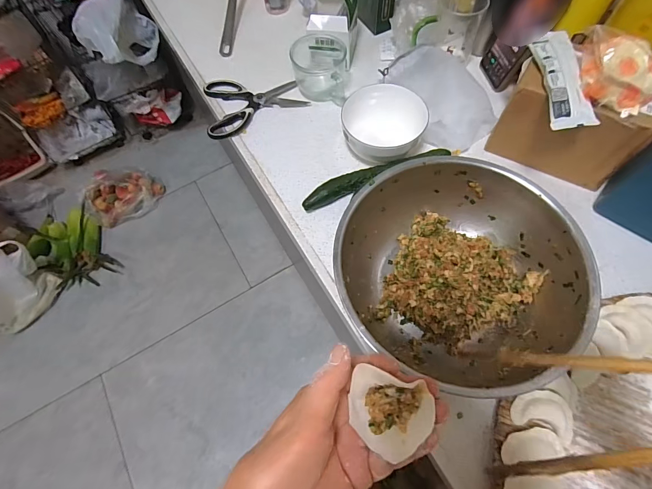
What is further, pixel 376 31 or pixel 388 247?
pixel 376 31

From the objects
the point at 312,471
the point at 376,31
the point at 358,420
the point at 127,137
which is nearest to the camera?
the point at 312,471

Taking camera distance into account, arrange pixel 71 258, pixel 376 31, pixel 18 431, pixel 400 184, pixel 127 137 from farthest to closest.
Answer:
1. pixel 127 137
2. pixel 71 258
3. pixel 18 431
4. pixel 376 31
5. pixel 400 184

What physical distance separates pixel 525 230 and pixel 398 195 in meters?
0.16

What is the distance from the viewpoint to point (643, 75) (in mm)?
378

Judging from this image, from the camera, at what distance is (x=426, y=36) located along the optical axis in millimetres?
621

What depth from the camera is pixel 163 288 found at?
4.267ft

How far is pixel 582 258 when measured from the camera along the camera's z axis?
360 millimetres

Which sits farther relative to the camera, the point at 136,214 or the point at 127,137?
the point at 127,137

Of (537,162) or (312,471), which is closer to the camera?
(312,471)

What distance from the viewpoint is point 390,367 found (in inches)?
9.55

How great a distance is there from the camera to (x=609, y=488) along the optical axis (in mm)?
334

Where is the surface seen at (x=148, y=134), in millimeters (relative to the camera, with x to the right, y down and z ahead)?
(-874, -542, 1657)

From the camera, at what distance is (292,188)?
53.5 cm

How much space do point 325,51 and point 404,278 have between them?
44.0 cm

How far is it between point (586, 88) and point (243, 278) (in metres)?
1.16

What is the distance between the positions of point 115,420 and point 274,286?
672mm

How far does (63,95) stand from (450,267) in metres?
1.71

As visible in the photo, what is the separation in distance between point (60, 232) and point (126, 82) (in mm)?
689

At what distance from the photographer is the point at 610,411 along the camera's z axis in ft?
1.19

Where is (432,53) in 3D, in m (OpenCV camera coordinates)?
(0.182, -0.325, 0.572)

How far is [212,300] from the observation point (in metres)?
1.29

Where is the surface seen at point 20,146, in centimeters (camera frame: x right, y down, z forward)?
(-148.2, -47.7, 162.9)
